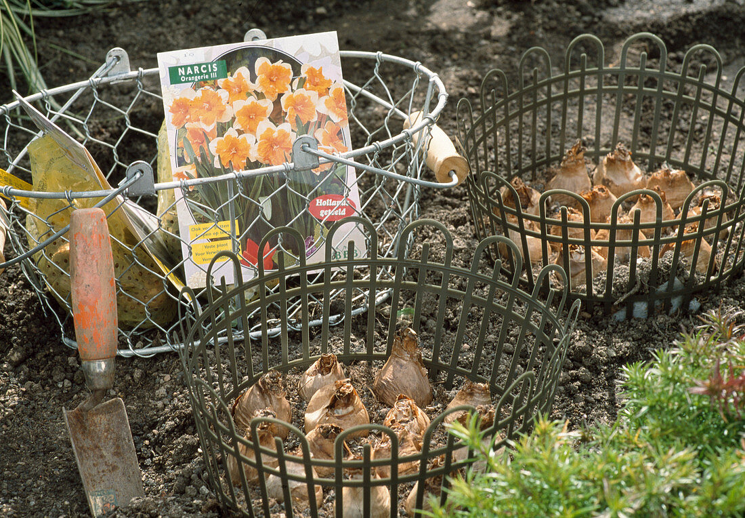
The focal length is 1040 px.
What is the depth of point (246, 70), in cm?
81.9
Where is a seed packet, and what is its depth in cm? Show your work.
Location: (256, 152)
Edges: (254, 41), (263, 269)
Apparent span = √((263 - 254)² + (269 - 41)²) = 228 px
True span ≈ 17.8 cm
Distance from the camera = focal length · true span / apparent span = 1040 · 17.8 / 228 = 81.2 cm
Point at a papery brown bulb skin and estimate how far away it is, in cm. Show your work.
Location: (403, 373)
Edges: (393, 405), (408, 327)
Apparent span = √((408 - 393)² + (405 - 327)²) = 79 px
True span ≈ 5.5 cm
Distance from the camera = focal length · true span / apparent span = 1040 · 5.5 / 79 = 72.4 cm
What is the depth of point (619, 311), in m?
0.818
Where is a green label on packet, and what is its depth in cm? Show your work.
Location: (198, 72)
Edges: (168, 75), (227, 68)
Apparent span = √((227 - 168)² + (75 - 68)²) = 59 px
True span ≈ 4.6 cm
Distance from the camera = focal length · true span / apparent span = 1040 · 4.6 / 59 = 81.1 cm
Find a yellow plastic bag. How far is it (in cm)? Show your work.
Location: (124, 242)
Edges: (29, 145), (160, 324)
Apparent span = √((160 - 29)² + (324 - 145)²) = 222 px
True span ≈ 16.8 cm
Distance from the camera = focal length · true span / apparent span = 1040 · 16.8 / 222 = 78.7 cm
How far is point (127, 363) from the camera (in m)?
0.799
